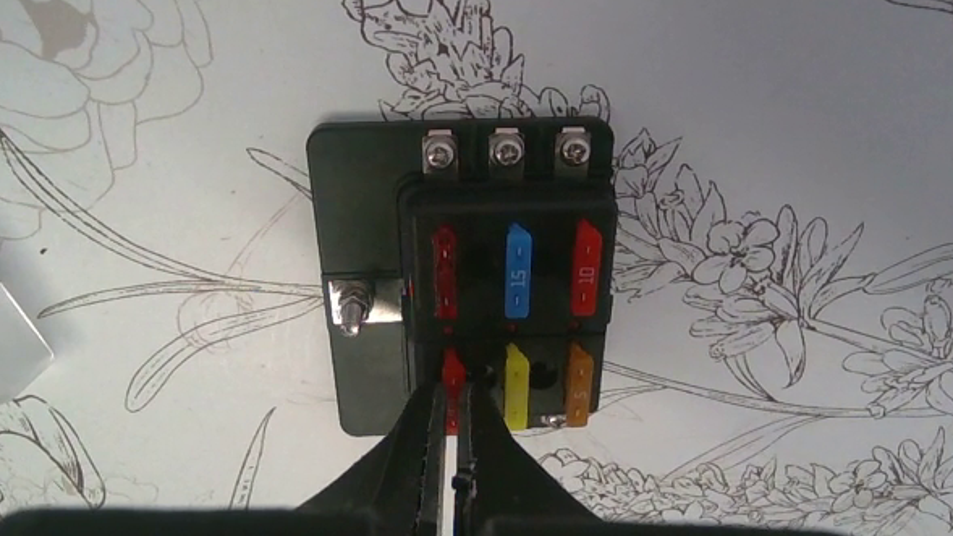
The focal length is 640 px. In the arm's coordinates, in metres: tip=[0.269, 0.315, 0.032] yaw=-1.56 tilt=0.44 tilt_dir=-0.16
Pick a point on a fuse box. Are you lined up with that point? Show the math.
Fuse box: at (465, 233)
Spot straight below the gripper: (430, 344)
Offset right in the picture: about 0.008 m
Offset up in the picture: about 0.038 m
Picture right, in the arm's axes = (cos(yaw), sin(yaw)) = (cos(-1.56), sin(-1.56)) = (0.011, -1.000)
Picture up, in the arm's axes = (-sin(yaw), cos(yaw)) = (1.000, 0.011)
Move = offset right * picture right + offset up * picture up = 0.008 * (0.011, -1.000) + 0.038 * (1.000, 0.011) = (0.038, -0.008) m
Goal = tip + move = (0.269, 0.315) + (0.038, -0.008) = (0.307, 0.307) m
Length of the move = sqrt(0.038^2 + (-0.008)^2) = 0.039 m
Lined up (within 0.02 m)? 0.039 >= 0.02, so no
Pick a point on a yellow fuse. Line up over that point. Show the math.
Yellow fuse: at (515, 374)
Spot straight below the gripper: (430, 344)
Offset right in the picture: about 0.019 m
Offset up in the picture: about 0.005 m, ignoring height (the point only appears below the landing spot because of the viewpoint)
Picture right, in the arm's axes = (cos(yaw), sin(yaw)) = (cos(-1.56), sin(-1.56)) = (0.011, -1.000)
Picture up, in the arm's axes = (-sin(yaw), cos(yaw)) = (1.000, 0.011)
Move = offset right * picture right + offset up * picture up = 0.019 * (0.011, -1.000) + 0.005 * (1.000, 0.011) = (0.005, -0.019) m
Goal = tip + move = (0.269, 0.315) + (0.005, -0.019) = (0.274, 0.296) m
Length of the move = sqrt(0.005^2 + (-0.019)^2) = 0.01965 m
Lined up before the move (within 0.02 m)? 0.01965 < 0.02, so yes
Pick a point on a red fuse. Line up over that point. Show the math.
Red fuse: at (588, 237)
Spot straight below the gripper: (430, 344)
Offset right in the picture: about 0.034 m
Offset up in the picture: about 0.037 m
Picture right, in the arm's axes = (cos(yaw), sin(yaw)) = (cos(-1.56), sin(-1.56)) = (0.011, -1.000)
Picture up, in the arm's axes = (-sin(yaw), cos(yaw)) = (1.000, 0.011)
Move = offset right * picture right + offset up * picture up = 0.034 * (0.011, -1.000) + 0.037 * (1.000, 0.011) = (0.037, -0.034) m
Goal = tip + move = (0.269, 0.315) + (0.037, -0.034) = (0.306, 0.281) m
Length of the move = sqrt(0.037^2 + (-0.034)^2) = 0.050 m
Lined up before the move (within 0.02 m)? 0.050 >= 0.02, so no
